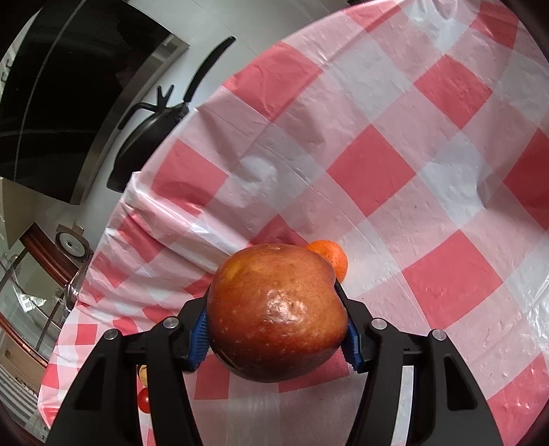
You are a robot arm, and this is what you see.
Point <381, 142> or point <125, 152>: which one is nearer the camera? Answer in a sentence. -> Between point <381, 142> and point <125, 152>, the lens is nearest to point <381, 142>.
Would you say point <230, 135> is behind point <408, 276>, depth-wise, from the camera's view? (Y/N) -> Y
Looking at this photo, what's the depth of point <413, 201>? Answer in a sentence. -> The camera's distance to point <413, 201> comes out to 14.3 centimetres.
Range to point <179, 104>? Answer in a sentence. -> The estimated depth of point <179, 104> from the camera is 41.1 centimetres.
